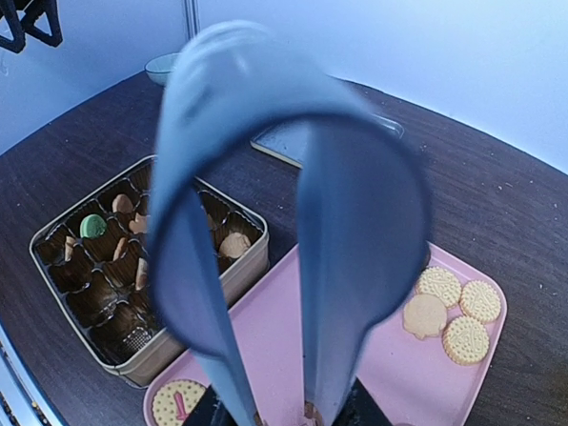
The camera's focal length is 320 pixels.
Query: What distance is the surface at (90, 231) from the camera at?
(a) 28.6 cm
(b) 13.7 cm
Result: a
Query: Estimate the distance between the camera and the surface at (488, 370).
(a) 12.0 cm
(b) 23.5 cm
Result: b
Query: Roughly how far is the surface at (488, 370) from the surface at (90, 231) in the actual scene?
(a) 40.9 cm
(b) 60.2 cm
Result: a
